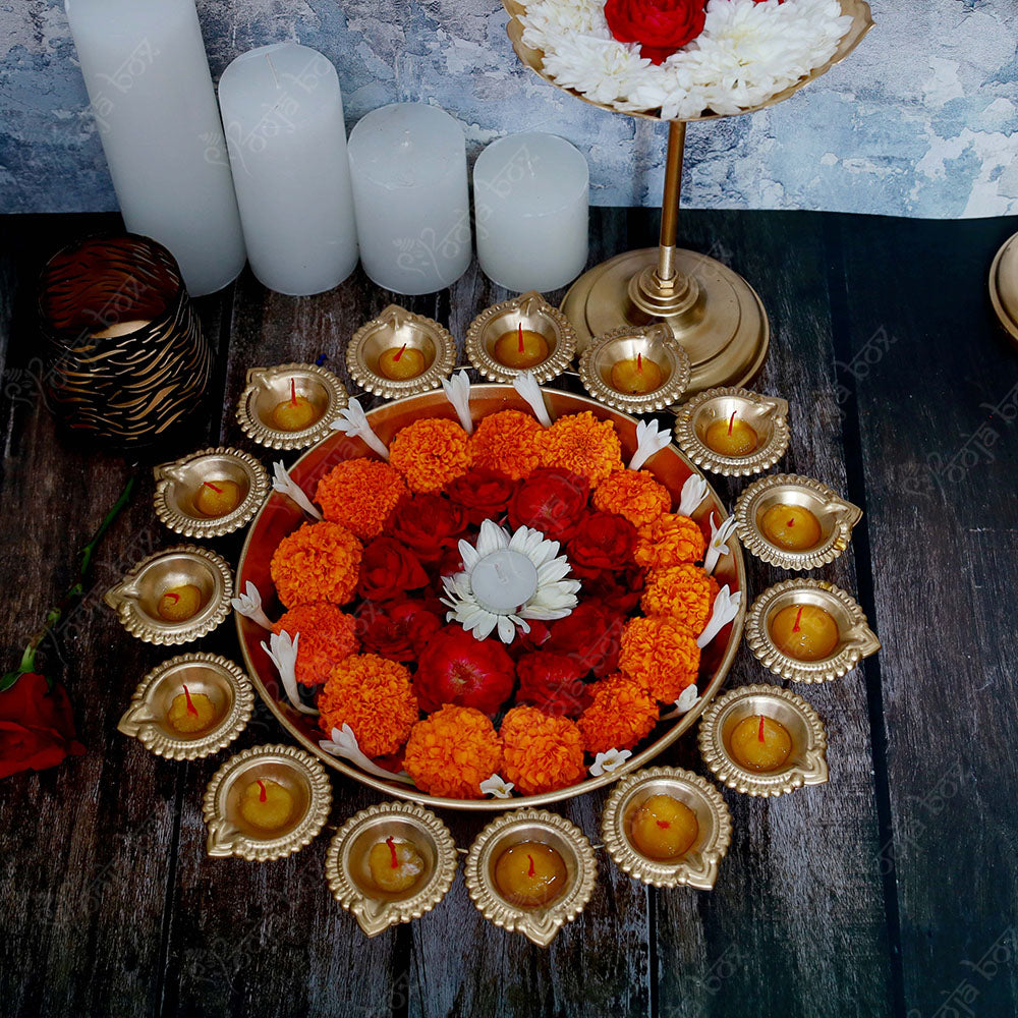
From the viewpoint of this photo, the diya holder with wax at (189, 707) is 0.97 metres away.
The real-world width of the diya holder with wax at (189, 707) is close to 0.08 metres.
Lengthwise, the tall white candle at (290, 167) comes in at around 0.16 metres.
